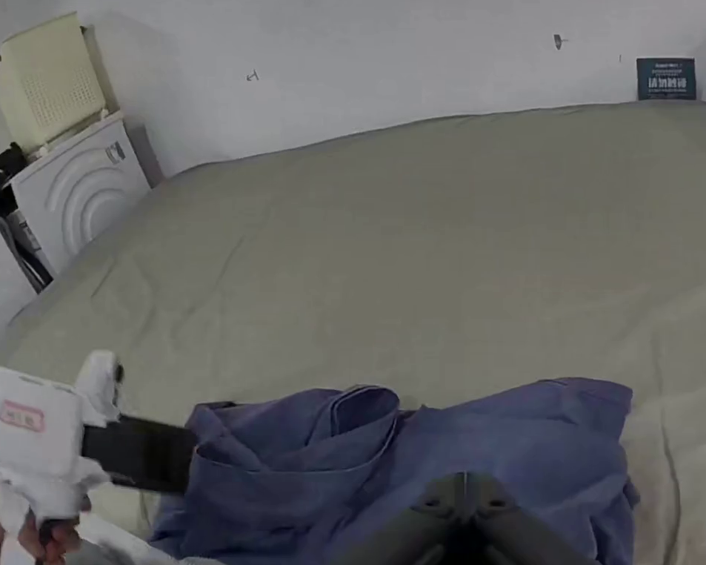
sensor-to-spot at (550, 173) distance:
64 centimetres.
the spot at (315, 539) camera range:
26 centimetres.
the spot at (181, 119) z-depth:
154 centimetres.
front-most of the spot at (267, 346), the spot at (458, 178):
The spot at (267, 346).
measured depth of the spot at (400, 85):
118 centimetres.
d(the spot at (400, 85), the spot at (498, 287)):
94 centimetres.
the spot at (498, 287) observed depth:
45 centimetres.
